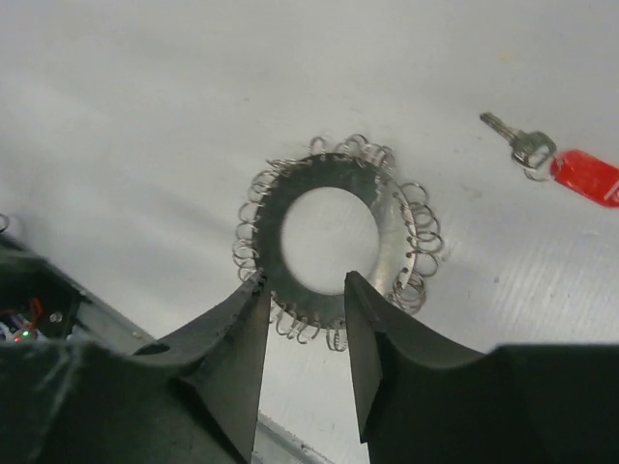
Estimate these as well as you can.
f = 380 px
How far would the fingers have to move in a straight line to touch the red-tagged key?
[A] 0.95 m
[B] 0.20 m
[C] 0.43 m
B
